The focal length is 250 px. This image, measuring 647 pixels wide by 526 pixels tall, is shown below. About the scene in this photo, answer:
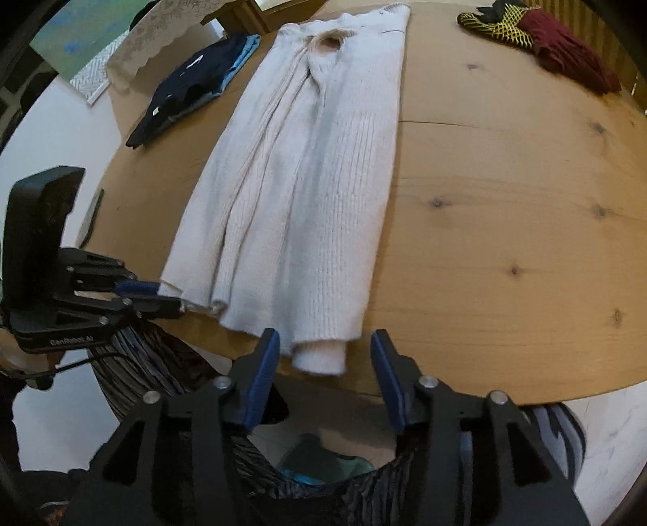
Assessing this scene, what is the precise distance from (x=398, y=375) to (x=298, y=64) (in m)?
0.28

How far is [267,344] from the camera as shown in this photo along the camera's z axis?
0.322ft

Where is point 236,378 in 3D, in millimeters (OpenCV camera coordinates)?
(-30, 38, 78)

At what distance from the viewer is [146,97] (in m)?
0.60

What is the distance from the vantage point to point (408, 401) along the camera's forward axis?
65 mm

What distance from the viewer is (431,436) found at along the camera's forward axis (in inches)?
1.91

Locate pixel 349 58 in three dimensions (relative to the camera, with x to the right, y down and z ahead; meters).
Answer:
(0.022, -0.181, 0.156)

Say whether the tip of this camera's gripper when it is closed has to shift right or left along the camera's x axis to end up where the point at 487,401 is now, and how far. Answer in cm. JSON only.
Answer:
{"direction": "right", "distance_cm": 4.9}

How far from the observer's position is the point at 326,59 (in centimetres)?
17.7

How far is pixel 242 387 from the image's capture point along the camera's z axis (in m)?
0.07

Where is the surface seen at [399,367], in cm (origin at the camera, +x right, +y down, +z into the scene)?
(2.7, 3.4, 8.1)

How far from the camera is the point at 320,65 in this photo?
0.579 ft

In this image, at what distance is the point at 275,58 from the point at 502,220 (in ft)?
0.96

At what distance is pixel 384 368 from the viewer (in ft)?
0.28

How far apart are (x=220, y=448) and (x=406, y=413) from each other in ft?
0.17

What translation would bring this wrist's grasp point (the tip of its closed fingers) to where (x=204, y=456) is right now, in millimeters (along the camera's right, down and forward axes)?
(-30, 9, -86)

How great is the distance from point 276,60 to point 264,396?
0.32m

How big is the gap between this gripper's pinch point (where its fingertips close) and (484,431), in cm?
9.2

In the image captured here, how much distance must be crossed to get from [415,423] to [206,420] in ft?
0.19

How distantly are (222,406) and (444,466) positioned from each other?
0.06 metres

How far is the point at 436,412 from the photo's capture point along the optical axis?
5.6cm
